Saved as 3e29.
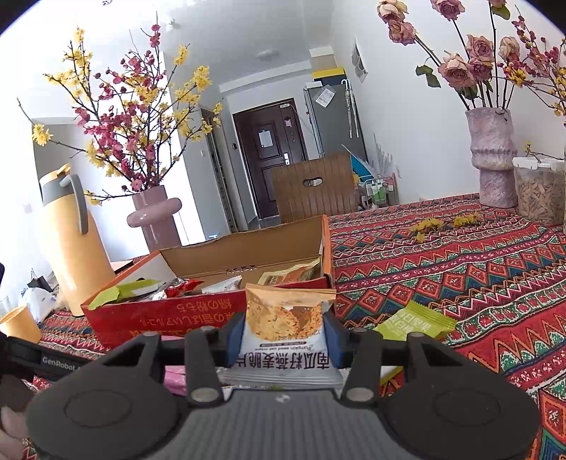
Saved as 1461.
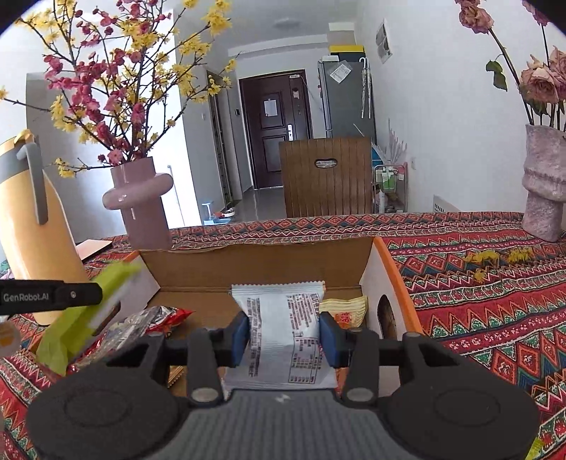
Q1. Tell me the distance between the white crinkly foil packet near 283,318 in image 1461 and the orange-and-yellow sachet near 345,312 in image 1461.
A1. ~148 millimeters

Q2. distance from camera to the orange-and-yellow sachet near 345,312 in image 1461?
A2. ~259 millimeters

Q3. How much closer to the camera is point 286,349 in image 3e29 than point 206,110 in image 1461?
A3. 2767 millimeters

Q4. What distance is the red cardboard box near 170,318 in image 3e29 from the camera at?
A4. ~245 millimeters

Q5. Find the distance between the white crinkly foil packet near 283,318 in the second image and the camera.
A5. ~127 millimeters

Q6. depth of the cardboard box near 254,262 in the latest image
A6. ~318 millimeters

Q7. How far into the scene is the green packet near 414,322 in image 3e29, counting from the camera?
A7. ~197 millimeters

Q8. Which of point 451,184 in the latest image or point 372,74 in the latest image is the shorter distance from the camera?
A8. point 451,184 in the latest image

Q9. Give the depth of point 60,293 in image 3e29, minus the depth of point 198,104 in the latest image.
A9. -2195 millimeters

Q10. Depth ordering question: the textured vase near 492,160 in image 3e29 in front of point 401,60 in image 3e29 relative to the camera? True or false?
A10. true

